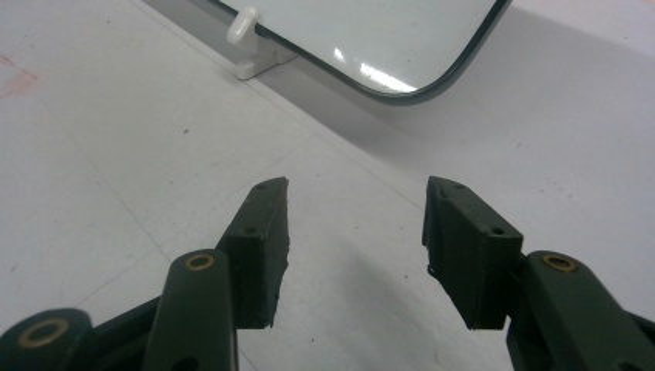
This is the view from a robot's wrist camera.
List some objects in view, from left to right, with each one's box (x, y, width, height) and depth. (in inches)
- glass panel: [222, 0, 286, 97]; 5.9 in
- white plastic holder: [227, 6, 70, 74]; 7.9 in

